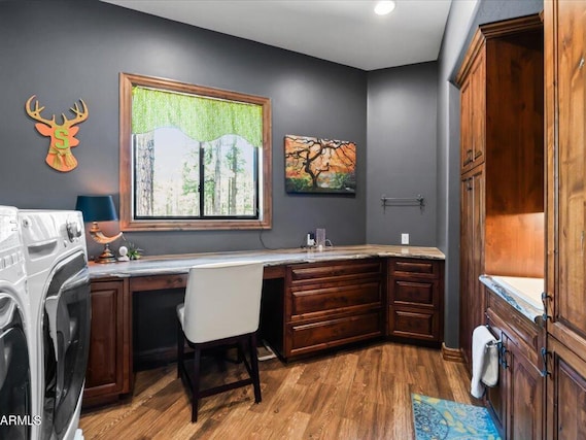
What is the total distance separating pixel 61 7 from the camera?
7.93 ft

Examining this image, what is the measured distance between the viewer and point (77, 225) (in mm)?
1237

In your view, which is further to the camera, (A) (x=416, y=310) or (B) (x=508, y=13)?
(A) (x=416, y=310)

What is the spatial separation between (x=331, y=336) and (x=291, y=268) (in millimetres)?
739

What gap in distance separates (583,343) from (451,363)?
202cm

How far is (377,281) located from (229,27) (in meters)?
2.76

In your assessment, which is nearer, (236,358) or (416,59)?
(236,358)

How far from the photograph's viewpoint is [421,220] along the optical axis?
138 inches

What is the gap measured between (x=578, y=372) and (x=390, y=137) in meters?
3.07

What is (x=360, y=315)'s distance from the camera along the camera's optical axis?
291cm

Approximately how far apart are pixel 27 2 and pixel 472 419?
4.19 m

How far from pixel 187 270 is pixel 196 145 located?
50.4 inches

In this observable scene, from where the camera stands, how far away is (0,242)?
62cm

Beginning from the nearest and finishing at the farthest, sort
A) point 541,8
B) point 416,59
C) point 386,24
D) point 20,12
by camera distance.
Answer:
point 541,8 → point 20,12 → point 386,24 → point 416,59

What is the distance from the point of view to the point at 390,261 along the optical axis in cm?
302

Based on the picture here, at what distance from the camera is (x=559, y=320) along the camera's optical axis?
1.03 m

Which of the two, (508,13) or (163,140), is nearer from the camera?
(508,13)

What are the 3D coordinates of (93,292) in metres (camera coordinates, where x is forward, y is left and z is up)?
(1.96, 1.25, -0.45)

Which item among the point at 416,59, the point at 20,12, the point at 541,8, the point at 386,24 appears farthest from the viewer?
the point at 416,59

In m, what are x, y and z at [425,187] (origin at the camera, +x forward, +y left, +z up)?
(3.48, -1.49, 0.37)

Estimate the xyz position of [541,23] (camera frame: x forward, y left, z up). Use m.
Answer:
(1.82, -1.46, 1.16)

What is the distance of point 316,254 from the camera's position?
292 cm

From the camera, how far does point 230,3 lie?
257cm
